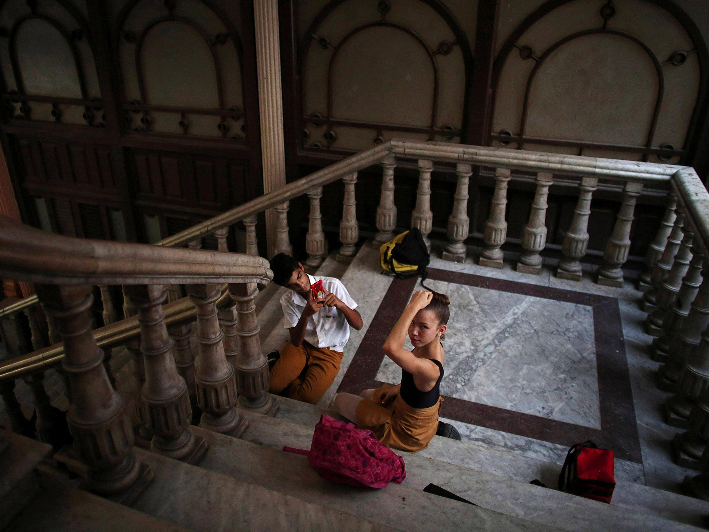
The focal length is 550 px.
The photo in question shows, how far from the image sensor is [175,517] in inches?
64.5

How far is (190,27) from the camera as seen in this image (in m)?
5.64

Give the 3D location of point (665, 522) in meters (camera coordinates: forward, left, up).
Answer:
(2.12, -1.20, -0.99)

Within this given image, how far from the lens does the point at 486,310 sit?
4.03m

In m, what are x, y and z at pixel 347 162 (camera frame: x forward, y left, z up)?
(4.44, 0.05, 0.83)

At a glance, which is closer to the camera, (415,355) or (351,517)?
(351,517)

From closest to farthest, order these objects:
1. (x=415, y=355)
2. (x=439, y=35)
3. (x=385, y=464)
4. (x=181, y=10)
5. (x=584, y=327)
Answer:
(x=385, y=464), (x=415, y=355), (x=584, y=327), (x=439, y=35), (x=181, y=10)

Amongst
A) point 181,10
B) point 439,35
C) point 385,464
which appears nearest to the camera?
point 385,464

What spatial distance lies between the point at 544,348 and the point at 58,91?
240 inches

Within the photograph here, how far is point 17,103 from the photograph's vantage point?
269 inches

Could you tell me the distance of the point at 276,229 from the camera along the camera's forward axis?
213 inches

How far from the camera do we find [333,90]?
5.25m

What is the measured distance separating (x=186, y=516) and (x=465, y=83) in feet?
13.7

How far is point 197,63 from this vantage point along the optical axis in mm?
5746

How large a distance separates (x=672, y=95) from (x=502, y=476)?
11.1 ft

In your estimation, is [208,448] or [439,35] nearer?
[208,448]

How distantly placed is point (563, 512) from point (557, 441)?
2.85 ft

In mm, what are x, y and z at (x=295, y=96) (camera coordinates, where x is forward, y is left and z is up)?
(5320, 573, 1633)

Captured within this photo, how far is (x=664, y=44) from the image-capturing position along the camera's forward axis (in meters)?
4.17

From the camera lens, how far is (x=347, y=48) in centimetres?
506

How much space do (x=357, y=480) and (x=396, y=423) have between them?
0.74 m

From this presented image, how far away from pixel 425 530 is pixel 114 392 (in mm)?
1103

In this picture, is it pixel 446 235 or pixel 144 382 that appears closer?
pixel 144 382
